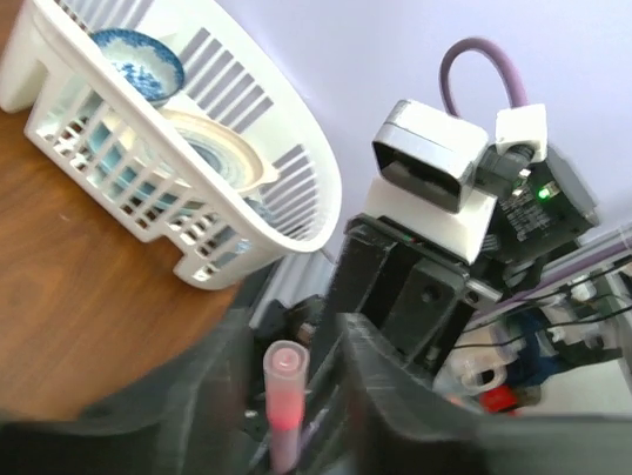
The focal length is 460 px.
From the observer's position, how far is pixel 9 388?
36.0cm

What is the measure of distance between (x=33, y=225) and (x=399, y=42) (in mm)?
501

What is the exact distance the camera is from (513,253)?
25.8cm

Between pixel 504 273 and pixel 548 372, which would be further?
pixel 548 372

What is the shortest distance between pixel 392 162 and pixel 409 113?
2.3 cm

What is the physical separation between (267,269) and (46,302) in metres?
0.323

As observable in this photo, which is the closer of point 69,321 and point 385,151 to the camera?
point 385,151

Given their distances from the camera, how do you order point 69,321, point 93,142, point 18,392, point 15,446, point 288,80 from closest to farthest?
point 15,446 < point 18,392 < point 69,321 < point 93,142 < point 288,80

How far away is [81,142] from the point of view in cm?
45.9

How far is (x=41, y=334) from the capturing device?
39.8 cm

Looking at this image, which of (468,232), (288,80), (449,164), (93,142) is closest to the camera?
(449,164)

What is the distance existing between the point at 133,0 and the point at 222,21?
0.118m

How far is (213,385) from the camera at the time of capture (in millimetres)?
86

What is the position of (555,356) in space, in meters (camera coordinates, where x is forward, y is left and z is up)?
(1.276, -0.676, -0.337)

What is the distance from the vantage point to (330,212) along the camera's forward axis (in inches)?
23.14

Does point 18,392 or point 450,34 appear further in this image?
point 450,34

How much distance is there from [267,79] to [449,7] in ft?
0.880

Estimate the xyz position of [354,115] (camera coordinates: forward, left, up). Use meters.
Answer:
(0.697, -0.058, 0.184)

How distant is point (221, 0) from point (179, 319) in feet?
1.507

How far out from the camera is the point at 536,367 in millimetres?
1272

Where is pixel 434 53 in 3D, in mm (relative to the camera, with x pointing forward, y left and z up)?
(623, -160, 249)

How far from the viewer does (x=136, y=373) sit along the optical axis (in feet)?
1.468

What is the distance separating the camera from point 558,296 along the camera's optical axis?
0.776 m
